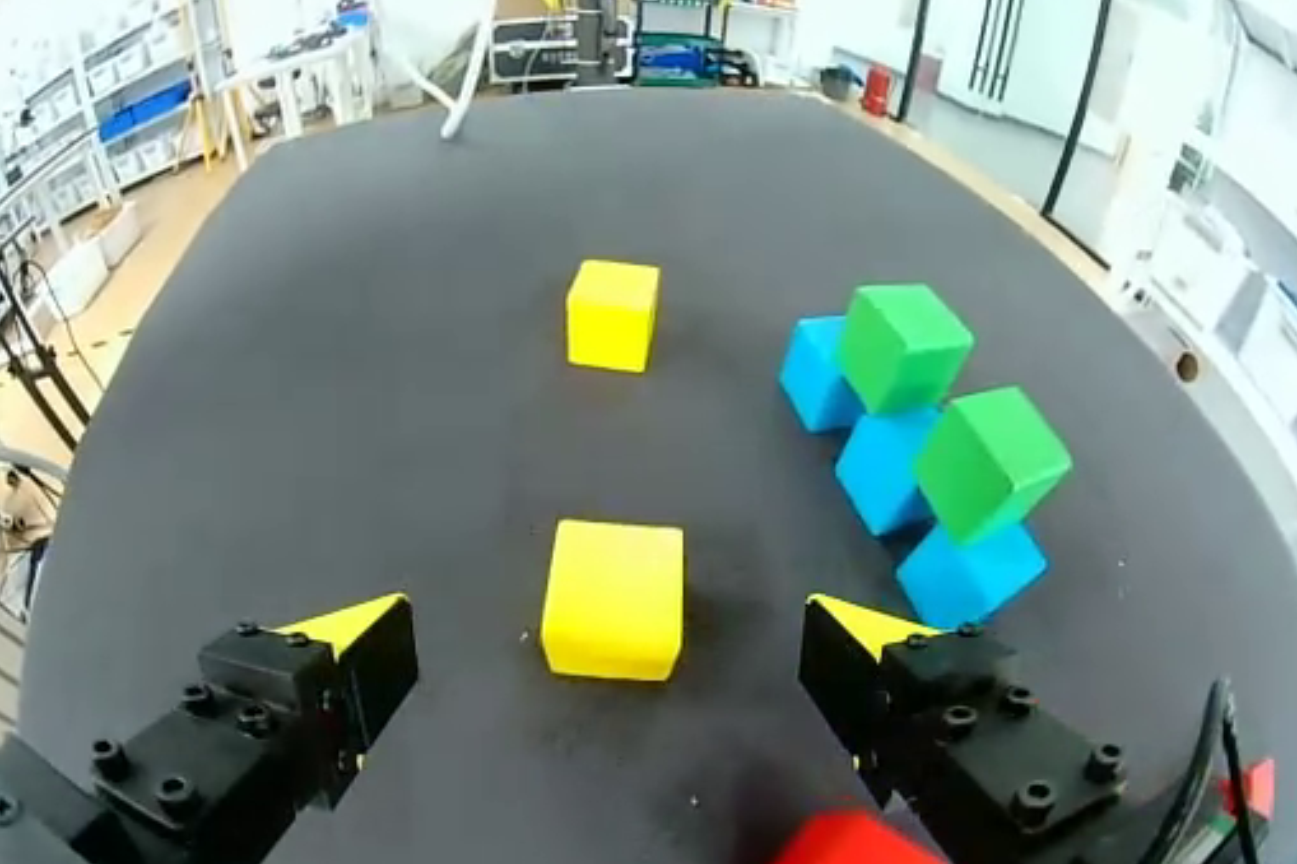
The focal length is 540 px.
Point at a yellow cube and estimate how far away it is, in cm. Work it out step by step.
Pixel: (615, 600)
Edge pixels: (546, 595), (681, 606)
Size in the image = √((681 − 546)² + (606 − 595)²) = 135 px
True size ≈ 2.9 cm
Distance from the camera = focal length × true size / size in the image = 540 × 2.9 / 135 = 11.6 cm
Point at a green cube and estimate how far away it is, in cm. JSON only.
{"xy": [903, 350], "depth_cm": 13.6}
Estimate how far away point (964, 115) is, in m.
3.04
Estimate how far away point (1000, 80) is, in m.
2.52
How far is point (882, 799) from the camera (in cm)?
6.2
